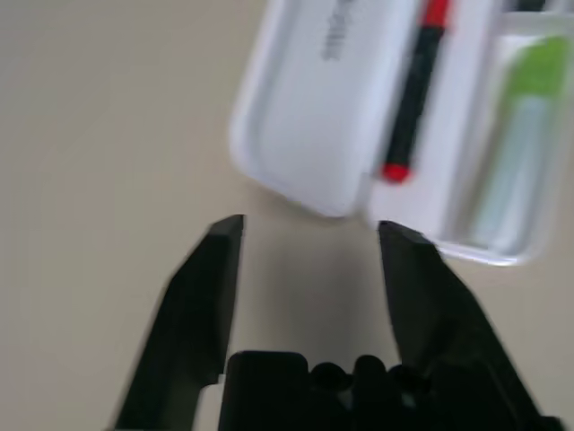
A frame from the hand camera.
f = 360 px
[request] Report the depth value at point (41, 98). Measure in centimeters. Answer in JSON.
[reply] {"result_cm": 29.6}
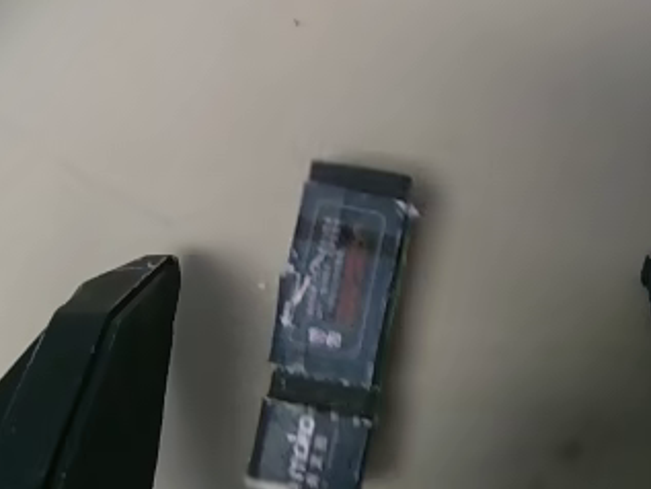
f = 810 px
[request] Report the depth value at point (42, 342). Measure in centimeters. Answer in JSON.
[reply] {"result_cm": 9.3}
